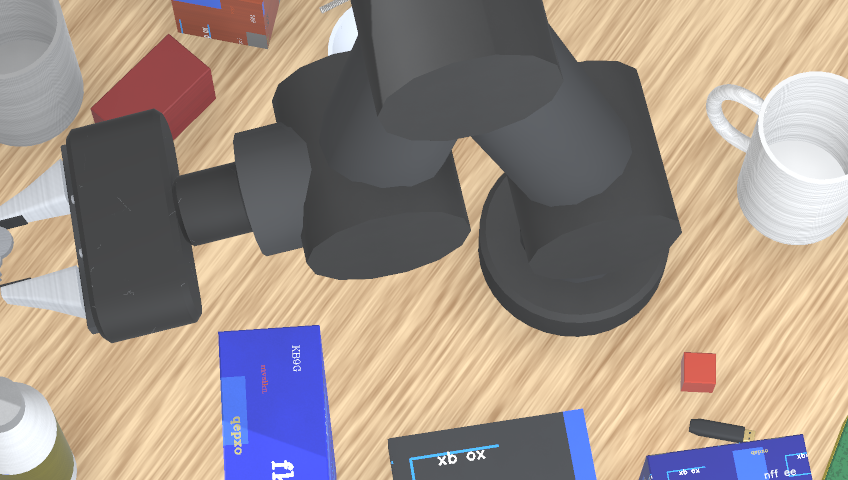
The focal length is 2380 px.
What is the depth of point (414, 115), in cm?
116.9
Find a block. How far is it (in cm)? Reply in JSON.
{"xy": [161, 87], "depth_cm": 153.5}
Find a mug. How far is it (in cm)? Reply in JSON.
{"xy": [800, 144], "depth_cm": 157.1}
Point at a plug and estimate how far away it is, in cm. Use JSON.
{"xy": [721, 431], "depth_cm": 149.5}
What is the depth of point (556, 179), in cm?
132.9
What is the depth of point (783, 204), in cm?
149.5
